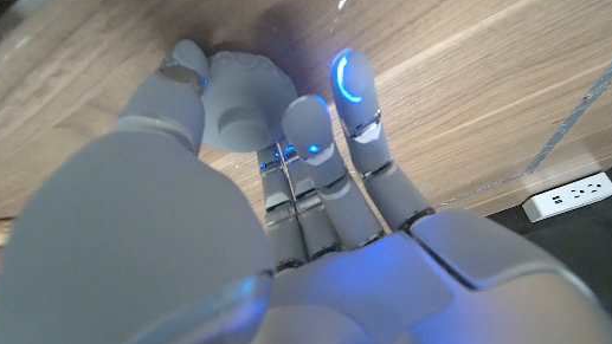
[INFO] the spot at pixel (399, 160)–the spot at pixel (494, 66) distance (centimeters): 10.7
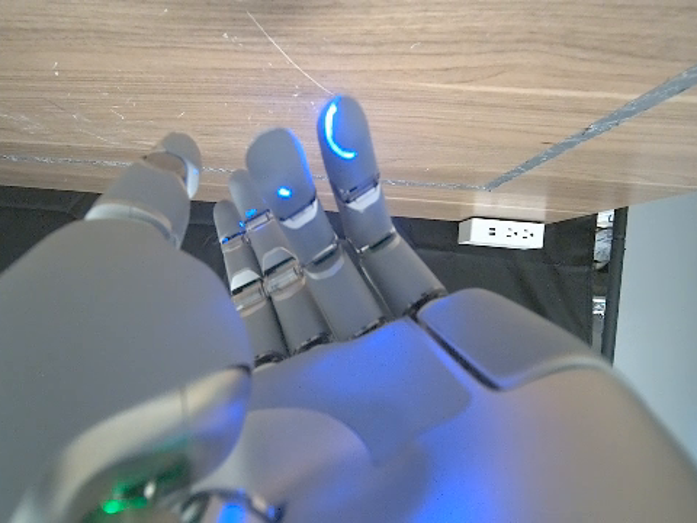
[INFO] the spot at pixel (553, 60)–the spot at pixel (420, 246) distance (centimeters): 54.1
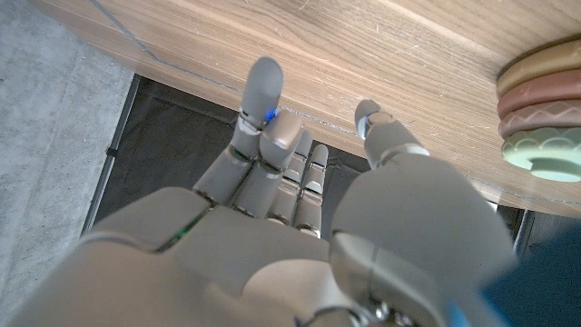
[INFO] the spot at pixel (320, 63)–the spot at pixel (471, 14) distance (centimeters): 15.4
